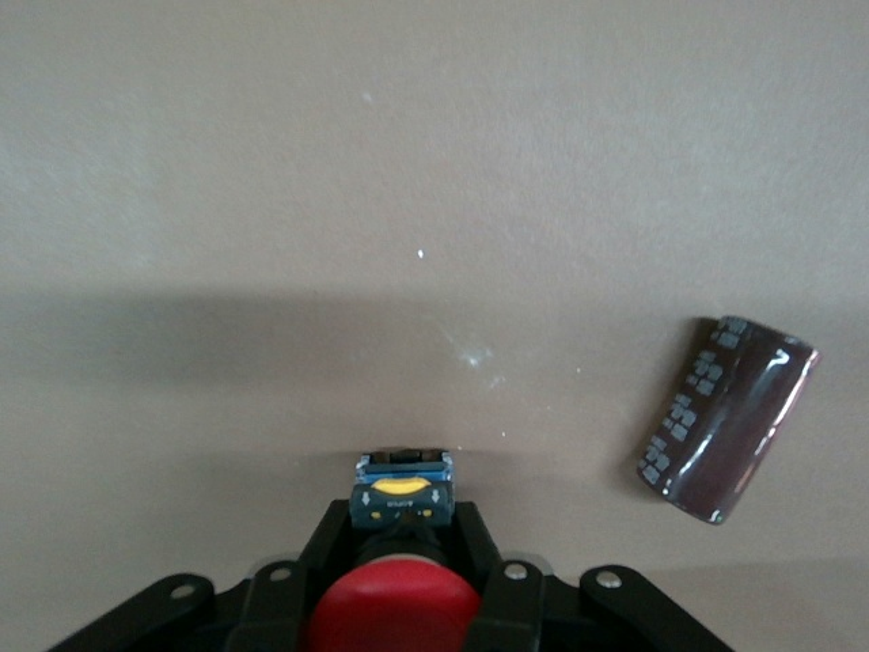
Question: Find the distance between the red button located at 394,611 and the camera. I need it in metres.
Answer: 0.102 m

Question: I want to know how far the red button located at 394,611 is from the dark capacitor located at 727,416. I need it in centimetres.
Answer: 11.4 cm

